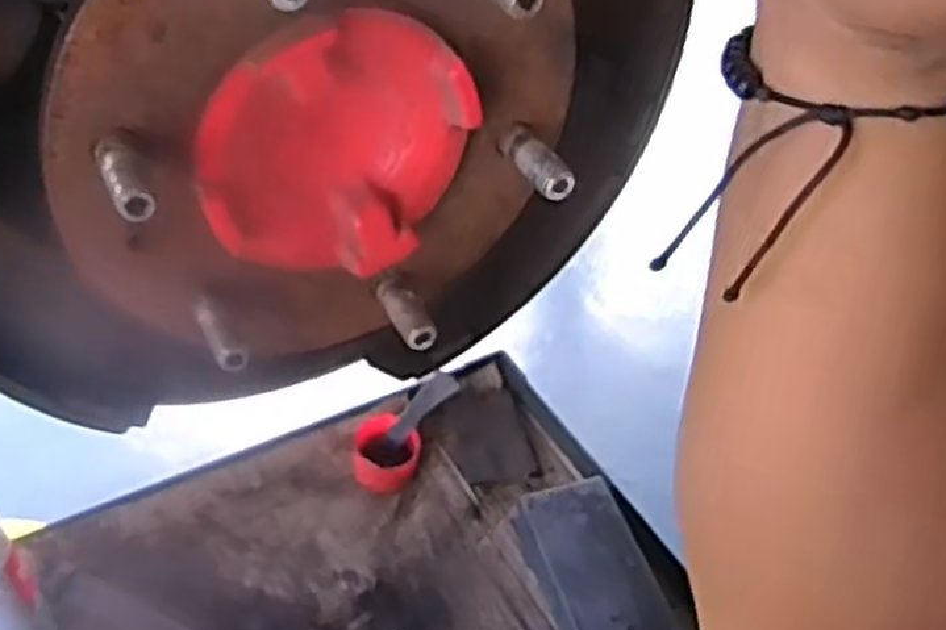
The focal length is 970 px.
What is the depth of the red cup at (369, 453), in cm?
98.6
